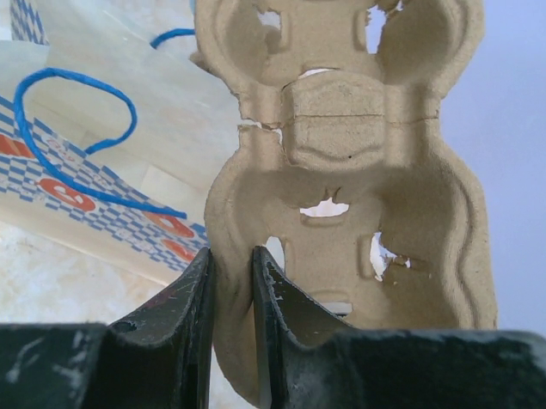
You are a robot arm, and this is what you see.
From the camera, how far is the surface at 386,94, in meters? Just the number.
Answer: 0.138
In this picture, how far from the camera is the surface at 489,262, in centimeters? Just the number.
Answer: 13.3
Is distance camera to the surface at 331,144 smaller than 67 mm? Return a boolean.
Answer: false
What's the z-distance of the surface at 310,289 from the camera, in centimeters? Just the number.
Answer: 16.9
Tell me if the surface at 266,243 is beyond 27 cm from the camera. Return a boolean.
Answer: false
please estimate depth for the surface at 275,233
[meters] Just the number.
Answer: 0.165
